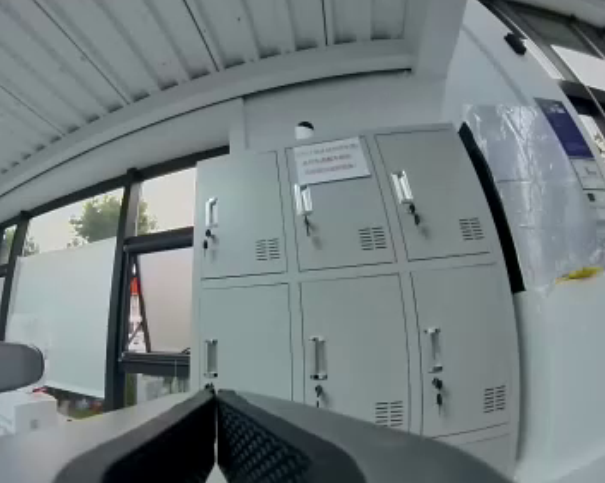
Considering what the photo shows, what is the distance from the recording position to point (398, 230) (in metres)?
0.76

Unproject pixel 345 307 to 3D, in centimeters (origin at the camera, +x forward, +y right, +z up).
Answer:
(69.3, 11.7, -17.1)

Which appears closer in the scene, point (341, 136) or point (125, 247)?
point (341, 136)

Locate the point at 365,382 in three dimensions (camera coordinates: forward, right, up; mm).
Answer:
(623, 176, -348)

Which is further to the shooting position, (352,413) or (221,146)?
(221,146)

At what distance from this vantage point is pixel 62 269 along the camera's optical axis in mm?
1621

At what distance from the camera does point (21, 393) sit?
2.295 ft

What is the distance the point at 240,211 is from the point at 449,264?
2.054 ft

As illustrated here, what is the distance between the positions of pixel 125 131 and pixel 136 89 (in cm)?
32.6

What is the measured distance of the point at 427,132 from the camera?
0.87m

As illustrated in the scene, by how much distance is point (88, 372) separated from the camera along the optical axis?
4.263 ft

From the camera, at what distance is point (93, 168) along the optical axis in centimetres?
173.4

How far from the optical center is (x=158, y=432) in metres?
0.06

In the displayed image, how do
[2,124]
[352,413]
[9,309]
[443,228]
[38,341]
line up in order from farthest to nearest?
[9,309] > [2,124] > [38,341] > [443,228] > [352,413]

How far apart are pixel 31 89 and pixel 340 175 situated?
2.27 metres

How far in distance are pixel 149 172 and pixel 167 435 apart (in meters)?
2.29

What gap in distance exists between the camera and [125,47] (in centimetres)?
122.6
